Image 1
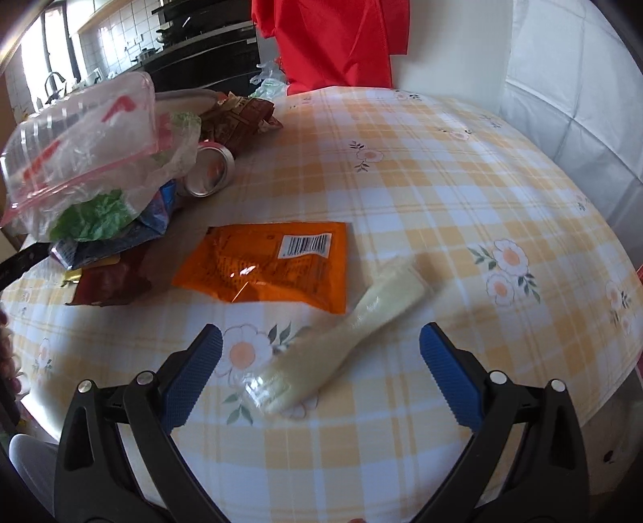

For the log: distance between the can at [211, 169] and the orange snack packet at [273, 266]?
12.8 cm or so.
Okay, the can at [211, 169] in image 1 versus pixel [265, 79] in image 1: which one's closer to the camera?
The can at [211, 169] in image 1 is in front.
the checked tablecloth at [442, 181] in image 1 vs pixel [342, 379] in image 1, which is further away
It's the checked tablecloth at [442, 181] in image 1.
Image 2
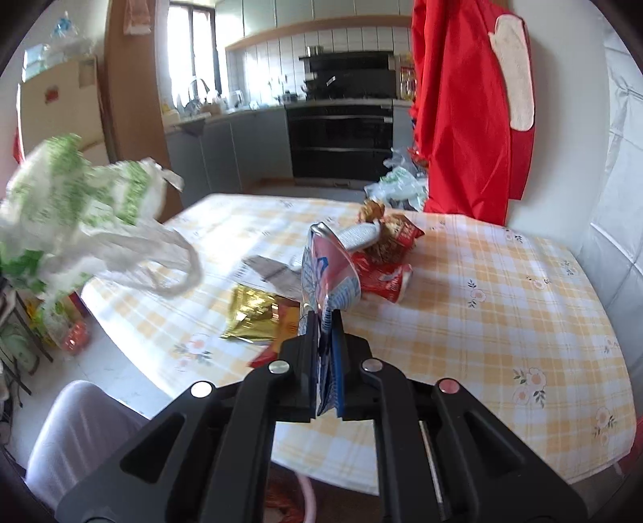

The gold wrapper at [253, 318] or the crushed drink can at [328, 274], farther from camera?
The gold wrapper, it's more distant.
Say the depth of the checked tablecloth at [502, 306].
Roughly 32.6 cm.
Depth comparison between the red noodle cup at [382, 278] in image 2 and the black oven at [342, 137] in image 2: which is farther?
It's the black oven.
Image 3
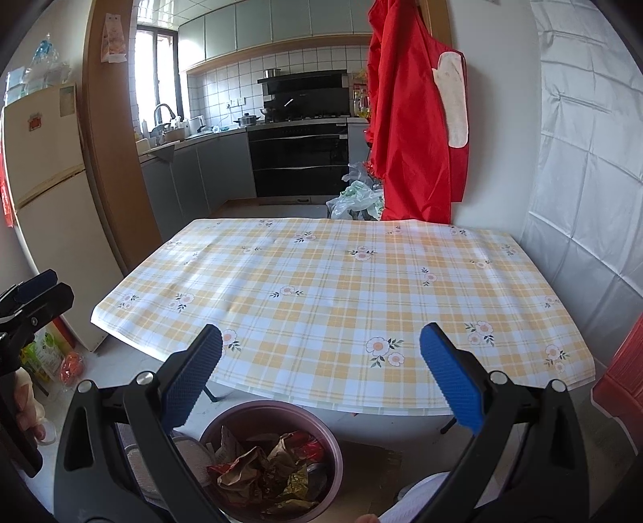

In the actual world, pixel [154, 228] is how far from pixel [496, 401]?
Around 167.6 cm.
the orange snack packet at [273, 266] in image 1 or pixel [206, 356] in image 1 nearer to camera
It looks like pixel [206, 356] in image 1 is nearer.
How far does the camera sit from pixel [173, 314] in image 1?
15.2 cm or so.
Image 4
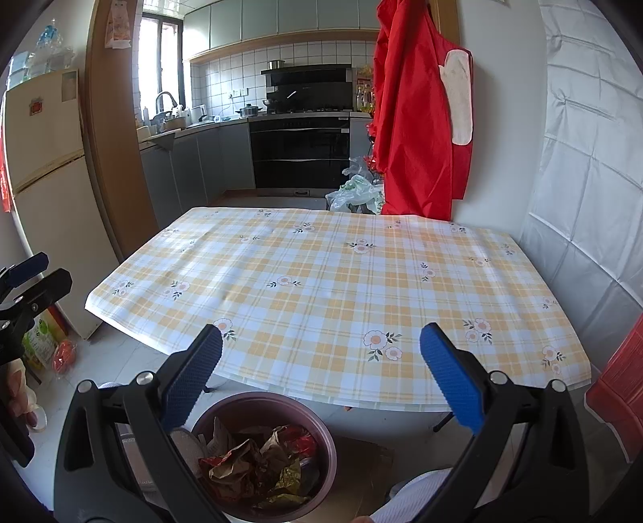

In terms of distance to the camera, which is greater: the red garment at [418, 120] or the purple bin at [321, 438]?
Probably the red garment.
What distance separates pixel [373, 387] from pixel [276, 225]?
About 54.6 cm.
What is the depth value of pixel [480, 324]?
It's about 39.1 cm away.
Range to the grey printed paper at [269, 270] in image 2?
Looks like 36.7 cm.
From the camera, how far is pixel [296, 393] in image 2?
It's 7.2 cm away.
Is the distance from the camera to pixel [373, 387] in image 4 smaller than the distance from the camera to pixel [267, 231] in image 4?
yes
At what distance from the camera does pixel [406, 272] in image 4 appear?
I'd say 53.3 cm.
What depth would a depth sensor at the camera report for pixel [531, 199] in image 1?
The depth is 20.6 cm.
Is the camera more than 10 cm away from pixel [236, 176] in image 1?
yes
